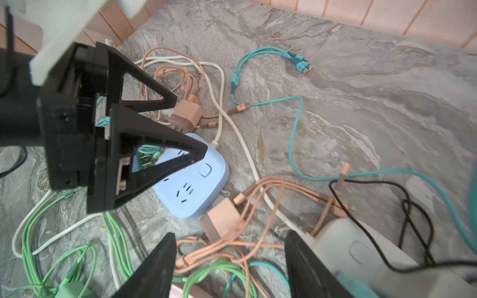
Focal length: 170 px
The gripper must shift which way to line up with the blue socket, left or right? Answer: left
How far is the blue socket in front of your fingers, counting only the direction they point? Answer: 0.114 meters
